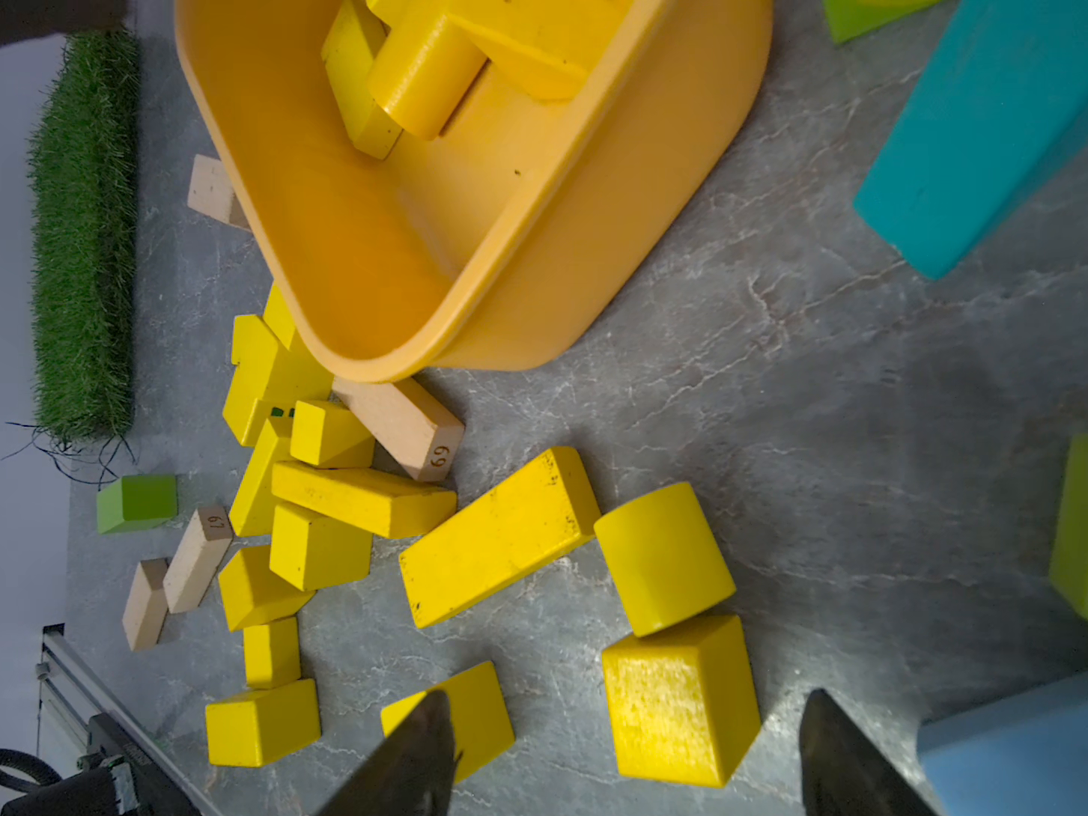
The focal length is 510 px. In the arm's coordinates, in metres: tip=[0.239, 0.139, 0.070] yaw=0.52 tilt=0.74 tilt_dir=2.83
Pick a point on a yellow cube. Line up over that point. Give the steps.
Yellow cube: at (681, 701)
Spot straight below the gripper: (688, 670)
Error right in the picture ≈ -0.002 m
Error up in the picture ≈ -0.007 m
Picture right, in the arm's axes = (cos(yaw), sin(yaw)) = (cos(0.52), sin(0.52)) = (0.868, 0.497)
Picture up, in the arm's axes = (-sin(yaw), cos(yaw)) = (-0.497, 0.868)
Move = error right · picture right + error up · picture up = -0.002 · (0.868, 0.497) + (-0.007) · (-0.497, 0.868) = (0.002, -0.007) m
New position = tip + move = (0.239, 0.139) + (0.002, -0.007) = (0.241, 0.132) m
Distance to move = √(0.002² + (-0.007)²) = 0.007 m
Lined up before moving (within 0.02 m)? 0.007 < 0.02, so yes
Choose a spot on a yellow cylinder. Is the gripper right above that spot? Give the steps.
Yellow cylinder: at (663, 556)
Spot straight below the gripper: (688, 670)
Error right in the picture ≈ -0.008 m
Error up in the picture ≈ 0.024 m
Picture right, in the arm's axes = (cos(yaw), sin(yaw)) = (cos(0.52), sin(0.52)) = (0.868, 0.497)
Picture up, in the arm's axes = (-sin(yaw), cos(yaw)) = (-0.497, 0.868)
Move = error right · picture right + error up · picture up = -0.008 · (0.868, 0.497) + 0.024 · (-0.497, 0.868) = (-0.019, 0.017) m
New position = tip + move = (0.239, 0.139) + (-0.019, 0.017) = (0.220, 0.156) m
Distance to move = √((-0.019)² + 0.017²) = 0.025 m
Lined up (within 0.02 m)? 0.025 ≥ 0.02, so no
